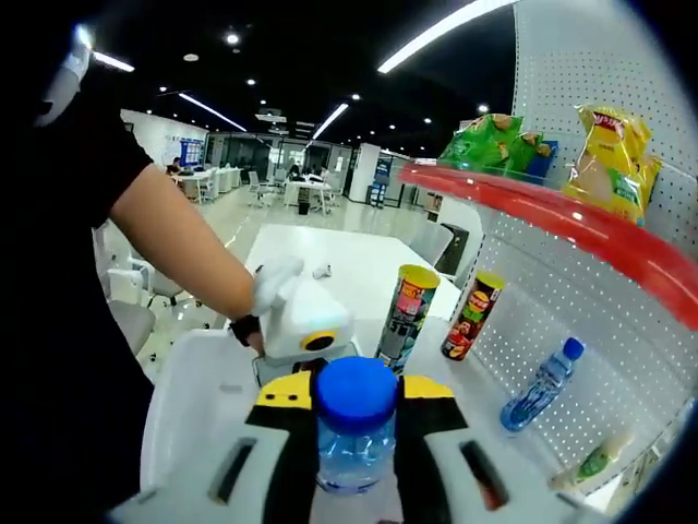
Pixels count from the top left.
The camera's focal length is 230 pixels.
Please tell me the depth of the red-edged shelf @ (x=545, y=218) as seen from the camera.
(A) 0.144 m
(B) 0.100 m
(A) 0.144 m
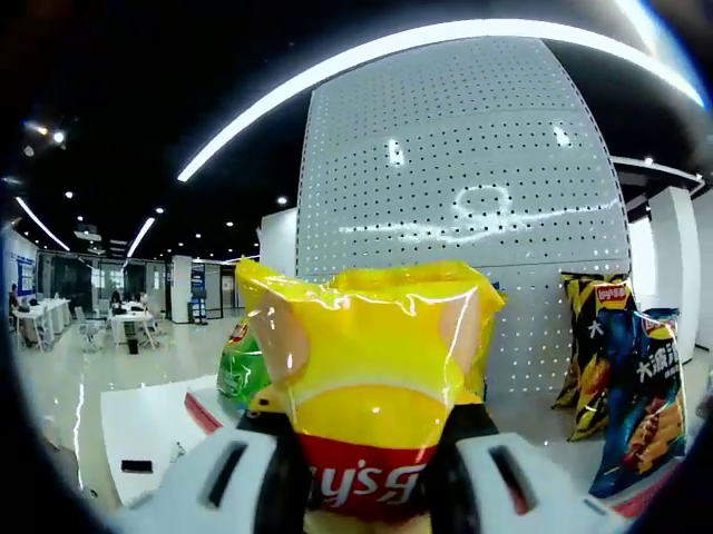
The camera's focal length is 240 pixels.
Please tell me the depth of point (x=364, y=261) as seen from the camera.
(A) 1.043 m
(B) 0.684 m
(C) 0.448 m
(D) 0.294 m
(C) 0.448 m
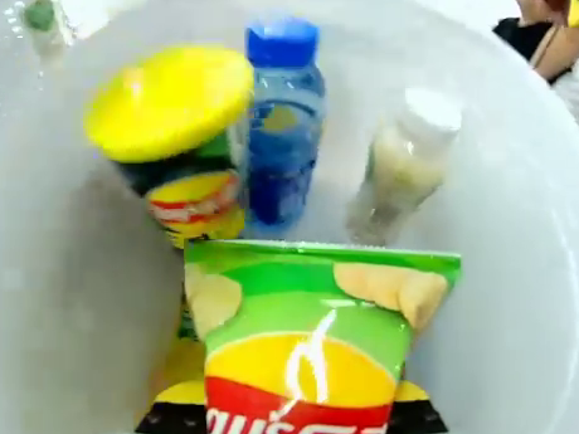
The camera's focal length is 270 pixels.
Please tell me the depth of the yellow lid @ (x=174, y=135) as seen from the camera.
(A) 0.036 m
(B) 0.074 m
(B) 0.074 m
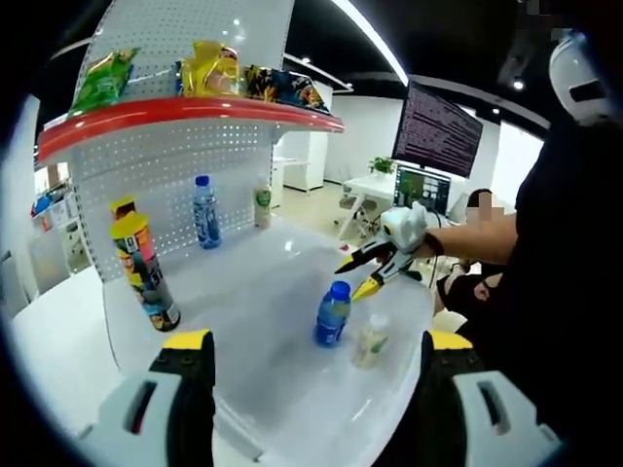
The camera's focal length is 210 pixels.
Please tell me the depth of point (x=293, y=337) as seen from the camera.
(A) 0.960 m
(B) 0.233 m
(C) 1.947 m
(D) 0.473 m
(D) 0.473 m
